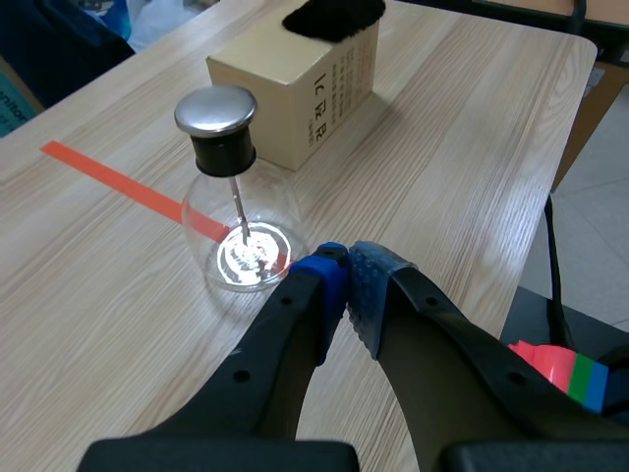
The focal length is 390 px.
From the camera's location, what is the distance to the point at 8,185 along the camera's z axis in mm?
420

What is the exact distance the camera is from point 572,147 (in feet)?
2.47

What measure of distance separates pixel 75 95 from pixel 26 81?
0.212ft

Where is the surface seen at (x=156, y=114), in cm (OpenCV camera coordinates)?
(-20.1, -16.1, 47.9)

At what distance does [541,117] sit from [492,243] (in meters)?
0.20

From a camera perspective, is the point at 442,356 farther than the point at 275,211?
No

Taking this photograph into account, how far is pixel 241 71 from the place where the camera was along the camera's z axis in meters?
0.35

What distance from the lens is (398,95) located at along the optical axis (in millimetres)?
479

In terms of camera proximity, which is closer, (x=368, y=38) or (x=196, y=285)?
(x=196, y=285)

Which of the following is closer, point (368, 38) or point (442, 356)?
point (442, 356)

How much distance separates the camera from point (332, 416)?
0.886ft

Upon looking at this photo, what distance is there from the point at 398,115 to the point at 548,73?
21.6 centimetres

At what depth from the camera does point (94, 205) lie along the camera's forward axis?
0.40m

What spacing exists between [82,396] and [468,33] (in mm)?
636

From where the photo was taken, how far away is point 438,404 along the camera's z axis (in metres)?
0.07

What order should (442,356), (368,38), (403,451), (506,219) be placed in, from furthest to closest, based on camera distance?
(368,38)
(506,219)
(403,451)
(442,356)

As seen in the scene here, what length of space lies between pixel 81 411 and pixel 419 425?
0.29 m

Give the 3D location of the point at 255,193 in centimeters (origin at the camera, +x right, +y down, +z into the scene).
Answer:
(-4.4, -3.5, 27.1)

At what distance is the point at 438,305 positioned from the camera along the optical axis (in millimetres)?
77

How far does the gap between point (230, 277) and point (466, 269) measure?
19.9 cm

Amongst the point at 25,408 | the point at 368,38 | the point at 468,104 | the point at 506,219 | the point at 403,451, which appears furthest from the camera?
the point at 468,104

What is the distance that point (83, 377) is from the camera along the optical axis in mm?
294

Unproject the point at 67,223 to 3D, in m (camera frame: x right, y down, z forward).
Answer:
(-0.250, -0.020, 0.383)
